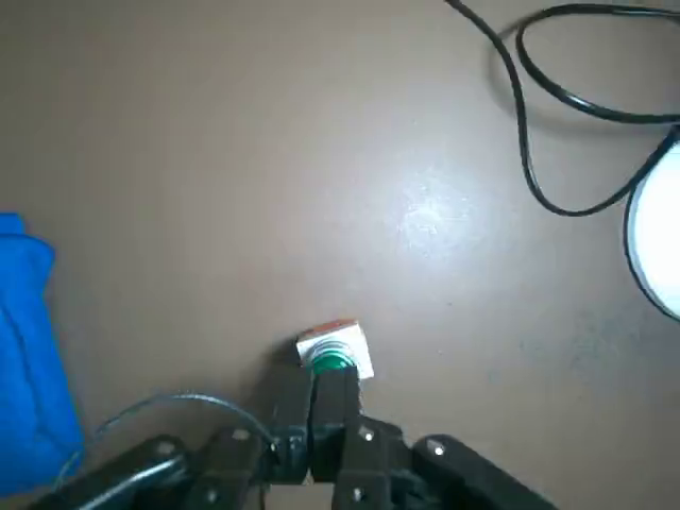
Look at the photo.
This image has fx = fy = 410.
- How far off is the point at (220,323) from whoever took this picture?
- About 275 mm.
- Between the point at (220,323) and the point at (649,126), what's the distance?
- About 313 mm, straight-line.
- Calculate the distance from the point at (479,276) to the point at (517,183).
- Close to 67 mm.
